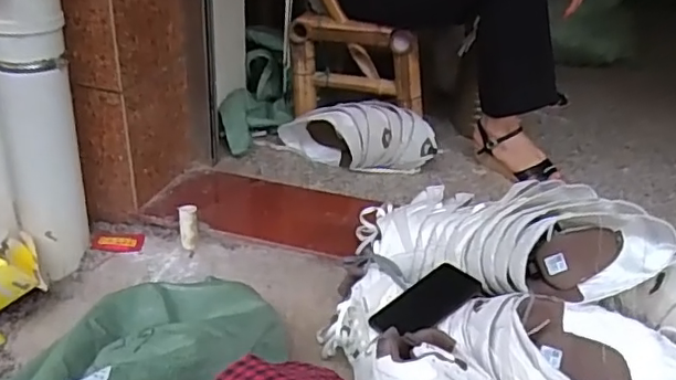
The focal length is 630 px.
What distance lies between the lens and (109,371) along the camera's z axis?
1.782 feet

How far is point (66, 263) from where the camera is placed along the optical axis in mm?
1111

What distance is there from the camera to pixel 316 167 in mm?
1369

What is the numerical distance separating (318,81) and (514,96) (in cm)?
43.5

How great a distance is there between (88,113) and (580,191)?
82.7 centimetres

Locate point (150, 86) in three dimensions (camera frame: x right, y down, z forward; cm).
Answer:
(-34.7, -19.1, 116.4)

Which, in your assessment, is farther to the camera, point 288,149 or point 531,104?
point 288,149

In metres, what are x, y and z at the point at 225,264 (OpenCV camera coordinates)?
(-0.197, 0.131, 1.108)

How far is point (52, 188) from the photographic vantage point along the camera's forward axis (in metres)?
1.061

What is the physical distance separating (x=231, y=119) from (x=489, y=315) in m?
0.811

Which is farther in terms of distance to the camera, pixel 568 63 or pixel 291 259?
pixel 568 63

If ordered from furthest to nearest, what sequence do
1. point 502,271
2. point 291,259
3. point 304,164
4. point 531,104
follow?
point 304,164 > point 531,104 > point 291,259 > point 502,271

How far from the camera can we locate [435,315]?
871 millimetres

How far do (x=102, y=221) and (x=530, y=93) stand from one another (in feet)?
2.880

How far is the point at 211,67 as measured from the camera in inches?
50.16

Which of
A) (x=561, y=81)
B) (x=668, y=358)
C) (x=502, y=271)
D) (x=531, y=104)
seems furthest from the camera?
(x=561, y=81)

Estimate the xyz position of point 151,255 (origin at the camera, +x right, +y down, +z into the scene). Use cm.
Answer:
(-33.5, 11.8, 113.3)

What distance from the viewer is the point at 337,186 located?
1322 millimetres

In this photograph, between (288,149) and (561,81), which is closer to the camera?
(288,149)

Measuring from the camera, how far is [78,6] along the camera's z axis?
1.001 m

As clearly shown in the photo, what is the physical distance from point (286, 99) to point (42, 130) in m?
0.608

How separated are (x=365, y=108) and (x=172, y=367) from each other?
2.727 feet

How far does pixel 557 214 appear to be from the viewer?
884 millimetres
